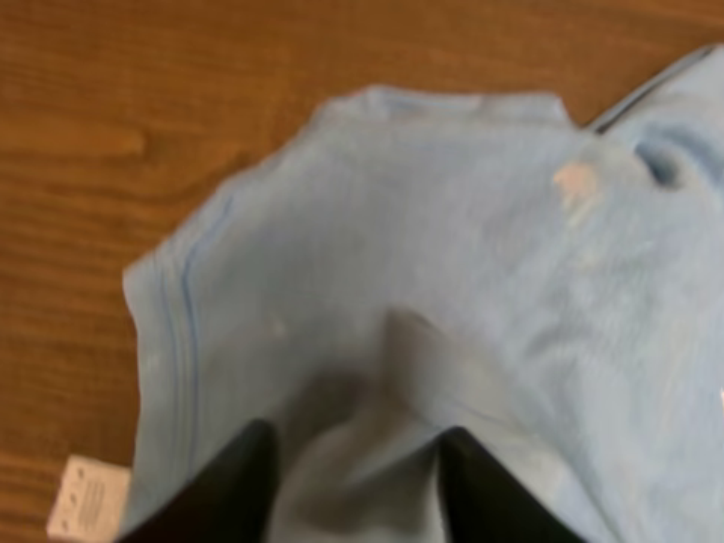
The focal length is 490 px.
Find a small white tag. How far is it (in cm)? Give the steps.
Location: (94, 489)
Edges: (58, 495), (122, 512)
Size in pixels = sqrt((122 - 58)^2 + (512 - 495)^2) = 66 px
Actual size ≈ 2.3 cm
Depth = focal length * actual size / size in pixels = 490 * 2.3 / 66 = 17.1 cm
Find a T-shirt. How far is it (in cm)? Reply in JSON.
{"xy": [610, 251], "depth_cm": 17.3}
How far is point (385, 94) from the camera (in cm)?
19.2
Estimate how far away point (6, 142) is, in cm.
18.2
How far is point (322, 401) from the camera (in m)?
0.17
